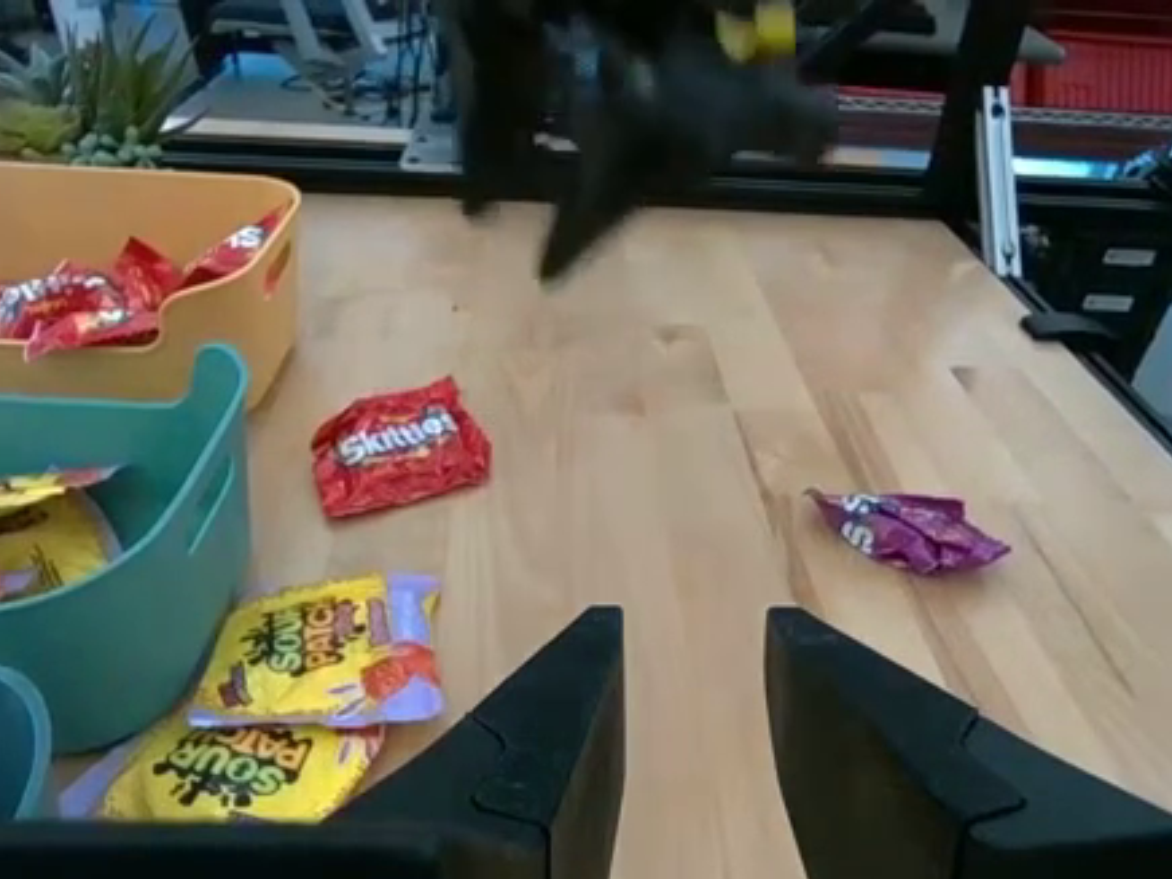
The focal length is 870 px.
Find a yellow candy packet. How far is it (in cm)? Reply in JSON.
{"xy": [275, 775], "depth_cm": 25.8}
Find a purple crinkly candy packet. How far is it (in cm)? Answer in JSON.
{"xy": [907, 528], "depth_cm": 37.2}
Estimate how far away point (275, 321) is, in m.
0.422
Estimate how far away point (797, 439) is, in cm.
44.8
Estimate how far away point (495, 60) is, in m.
0.307
